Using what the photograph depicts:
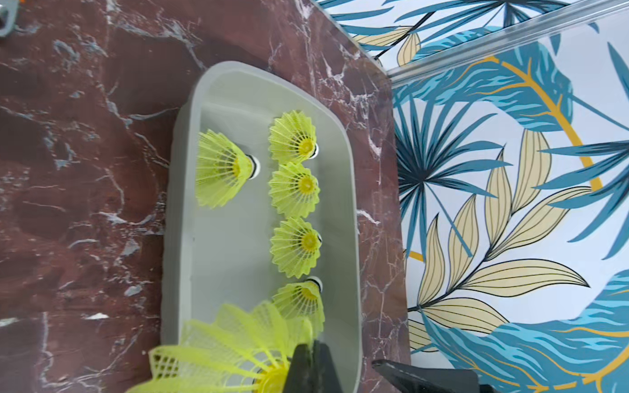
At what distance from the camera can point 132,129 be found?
0.250m

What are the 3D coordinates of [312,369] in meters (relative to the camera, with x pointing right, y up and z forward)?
(-0.001, -0.043, 0.082)

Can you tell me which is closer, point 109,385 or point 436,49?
point 109,385

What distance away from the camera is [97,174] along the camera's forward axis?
0.228 metres

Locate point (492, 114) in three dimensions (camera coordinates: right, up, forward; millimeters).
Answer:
(408, 178, 693)

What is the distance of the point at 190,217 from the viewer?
0.220 metres

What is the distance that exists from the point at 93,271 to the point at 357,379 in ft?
1.042

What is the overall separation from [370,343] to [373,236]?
7.18 inches

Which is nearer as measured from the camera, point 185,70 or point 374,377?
point 185,70

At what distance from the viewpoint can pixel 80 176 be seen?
0.219 m

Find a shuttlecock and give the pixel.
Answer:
(201, 382)

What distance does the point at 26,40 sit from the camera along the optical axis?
199mm

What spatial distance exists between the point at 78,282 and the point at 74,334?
0.106 feet

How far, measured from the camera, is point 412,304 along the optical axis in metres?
0.779

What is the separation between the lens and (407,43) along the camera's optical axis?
27.71 inches

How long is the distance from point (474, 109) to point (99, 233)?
762mm

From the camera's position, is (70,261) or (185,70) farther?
(185,70)

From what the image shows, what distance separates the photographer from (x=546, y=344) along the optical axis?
2.028 ft
